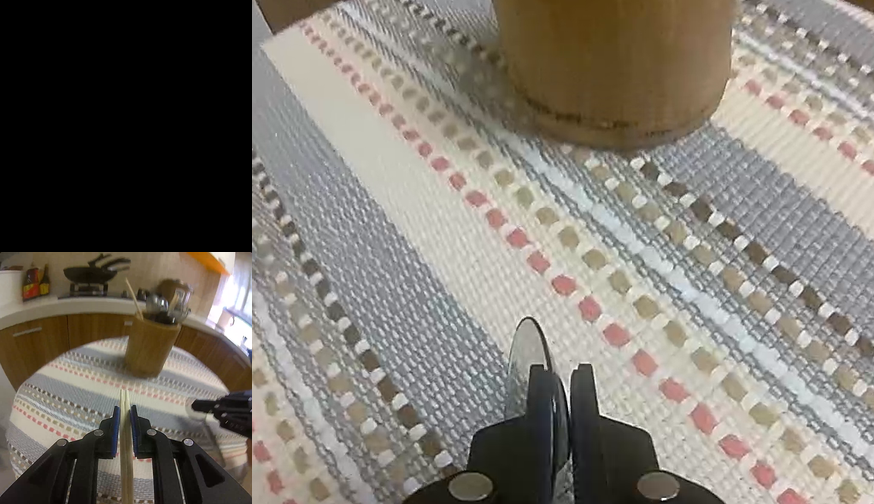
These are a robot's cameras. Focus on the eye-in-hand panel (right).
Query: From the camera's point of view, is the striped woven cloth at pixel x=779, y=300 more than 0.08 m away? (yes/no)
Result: Yes.
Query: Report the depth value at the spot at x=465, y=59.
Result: 0.251 m.
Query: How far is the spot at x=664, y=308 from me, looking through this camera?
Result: 0.172 m.
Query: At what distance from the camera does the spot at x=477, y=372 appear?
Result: 0.168 m.
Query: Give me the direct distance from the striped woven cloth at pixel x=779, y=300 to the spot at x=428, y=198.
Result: 0.139 m.
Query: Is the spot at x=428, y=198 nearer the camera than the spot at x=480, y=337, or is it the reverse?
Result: The spot at x=480, y=337.
